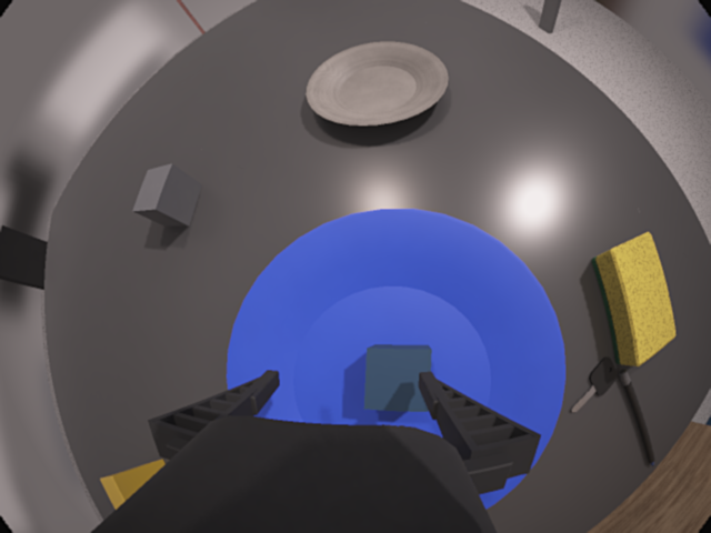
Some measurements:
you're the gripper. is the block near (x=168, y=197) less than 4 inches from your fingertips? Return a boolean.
false
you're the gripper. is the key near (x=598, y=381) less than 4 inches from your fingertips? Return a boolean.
false
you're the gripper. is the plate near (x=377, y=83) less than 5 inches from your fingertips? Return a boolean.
false
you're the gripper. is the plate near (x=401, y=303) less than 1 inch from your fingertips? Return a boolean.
false
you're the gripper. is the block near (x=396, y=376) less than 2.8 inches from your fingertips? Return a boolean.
true
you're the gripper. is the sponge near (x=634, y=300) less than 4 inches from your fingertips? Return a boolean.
false
